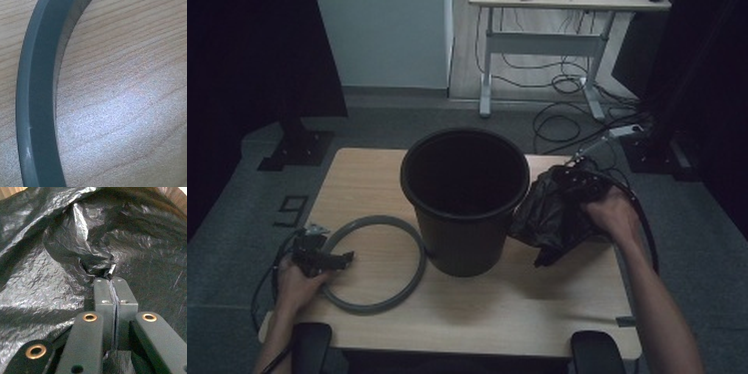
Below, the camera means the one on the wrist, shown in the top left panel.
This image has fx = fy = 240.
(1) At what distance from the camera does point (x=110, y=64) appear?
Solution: 11.3 cm.
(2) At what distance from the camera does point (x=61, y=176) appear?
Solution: 6.9 cm.
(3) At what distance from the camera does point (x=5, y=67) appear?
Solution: 10.8 cm.
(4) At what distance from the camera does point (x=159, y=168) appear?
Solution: 9.5 cm.
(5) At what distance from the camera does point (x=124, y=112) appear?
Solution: 10.4 cm.
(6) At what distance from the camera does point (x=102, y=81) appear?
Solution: 10.9 cm.
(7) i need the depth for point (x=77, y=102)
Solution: 10.3 cm.
